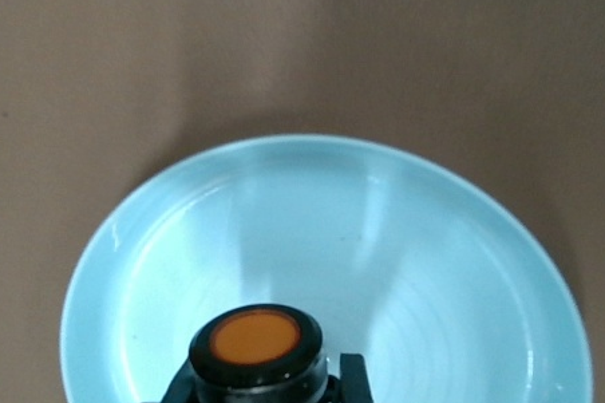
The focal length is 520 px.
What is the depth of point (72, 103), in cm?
18.2
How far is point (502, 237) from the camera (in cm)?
16.2
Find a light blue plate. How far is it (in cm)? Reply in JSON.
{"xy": [419, 277], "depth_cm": 17.5}
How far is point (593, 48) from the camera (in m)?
0.156
